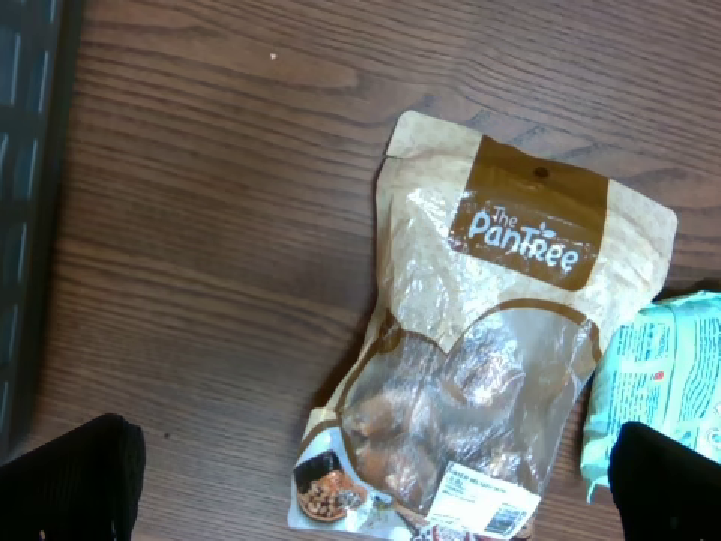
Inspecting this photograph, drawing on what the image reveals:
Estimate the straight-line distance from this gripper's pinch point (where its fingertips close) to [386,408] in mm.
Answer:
154

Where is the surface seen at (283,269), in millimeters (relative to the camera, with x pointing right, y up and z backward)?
(-41, 0, -264)

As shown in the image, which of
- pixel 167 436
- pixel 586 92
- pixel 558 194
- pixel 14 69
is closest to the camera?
pixel 14 69

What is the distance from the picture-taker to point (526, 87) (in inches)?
9.96

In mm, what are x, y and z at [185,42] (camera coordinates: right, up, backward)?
(-88, 114, -245)

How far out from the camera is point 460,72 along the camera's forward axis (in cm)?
25.1

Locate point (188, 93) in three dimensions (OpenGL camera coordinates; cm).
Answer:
(-8.7, 9.0, -24.9)

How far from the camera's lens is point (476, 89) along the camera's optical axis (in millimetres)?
252

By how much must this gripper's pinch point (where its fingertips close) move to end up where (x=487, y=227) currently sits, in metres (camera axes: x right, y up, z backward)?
(0.060, 0.054, -0.137)

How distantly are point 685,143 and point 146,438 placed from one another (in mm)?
340

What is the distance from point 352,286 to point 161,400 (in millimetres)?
124

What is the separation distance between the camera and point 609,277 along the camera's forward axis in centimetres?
22.8

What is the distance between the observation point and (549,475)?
246 millimetres

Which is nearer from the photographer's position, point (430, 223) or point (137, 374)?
point (430, 223)

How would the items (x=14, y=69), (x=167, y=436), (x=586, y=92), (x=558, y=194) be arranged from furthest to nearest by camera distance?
1. (x=167, y=436)
2. (x=586, y=92)
3. (x=558, y=194)
4. (x=14, y=69)

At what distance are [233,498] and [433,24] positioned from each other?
0.283m

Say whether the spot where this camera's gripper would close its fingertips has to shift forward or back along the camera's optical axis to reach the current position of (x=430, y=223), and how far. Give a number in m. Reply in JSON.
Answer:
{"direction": "forward", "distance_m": 0.140}

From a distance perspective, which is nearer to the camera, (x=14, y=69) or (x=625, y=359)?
(x=14, y=69)

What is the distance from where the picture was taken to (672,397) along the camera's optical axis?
10.02 inches

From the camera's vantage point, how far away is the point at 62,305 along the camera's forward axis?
10.37 inches

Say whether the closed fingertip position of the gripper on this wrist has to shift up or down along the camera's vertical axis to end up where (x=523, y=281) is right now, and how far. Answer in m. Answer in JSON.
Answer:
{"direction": "up", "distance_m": 0.029}

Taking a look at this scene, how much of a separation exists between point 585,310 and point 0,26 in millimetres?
261

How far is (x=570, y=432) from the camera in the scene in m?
0.282

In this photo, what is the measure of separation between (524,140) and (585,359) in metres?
0.117

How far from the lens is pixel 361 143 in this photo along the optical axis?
255 mm

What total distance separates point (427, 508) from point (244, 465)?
0.349ft

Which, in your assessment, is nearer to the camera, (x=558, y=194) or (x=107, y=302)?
(x=558, y=194)
